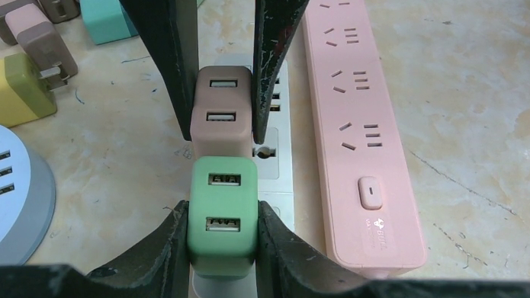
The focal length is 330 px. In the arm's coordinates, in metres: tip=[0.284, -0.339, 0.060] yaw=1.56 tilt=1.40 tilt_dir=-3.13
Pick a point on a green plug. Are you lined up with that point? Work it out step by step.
Green plug: pixel (223, 202)
Where the gripper would land, going straight down: (223, 210)
Gap right in the picture: about 0.003 m
Gap up in the picture: about -0.009 m, ignoring height (the point only appears above the landing spot because of the viewpoint)
Picture right, in the arm's axes = (cos(yaw), sin(yaw)) = (cos(1.56), sin(1.56)) = (0.011, 1.000)
Picture up, in the arm's axes = (-sin(yaw), cos(yaw)) = (-1.000, 0.011)
Move = gap right * picture right + gap up * picture up = 0.003 * (0.011, 1.000) + (-0.009) * (-1.000, 0.011) = (0.009, 0.003) m
Goal = tip + move = (0.284, -0.339) + (0.009, 0.003) = (0.293, -0.336) m
Length of the move = sqrt(0.009^2 + 0.003^2) = 0.009 m
Lined up (within 0.02 m)? 0.009 < 0.02, so yes
